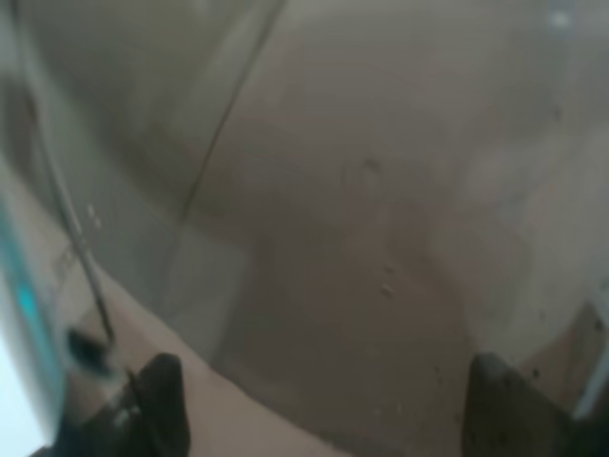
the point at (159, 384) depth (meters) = 0.105
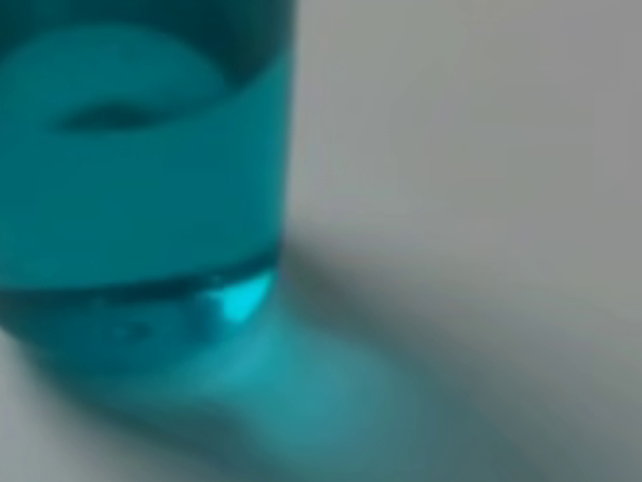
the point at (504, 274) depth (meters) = 0.265
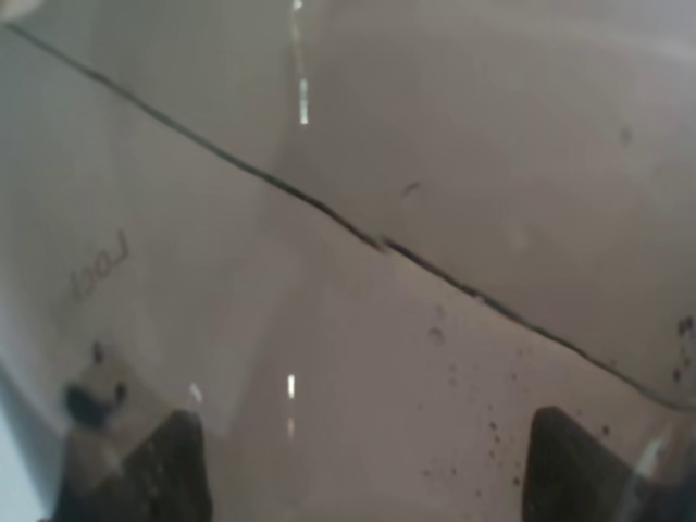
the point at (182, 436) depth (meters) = 0.110
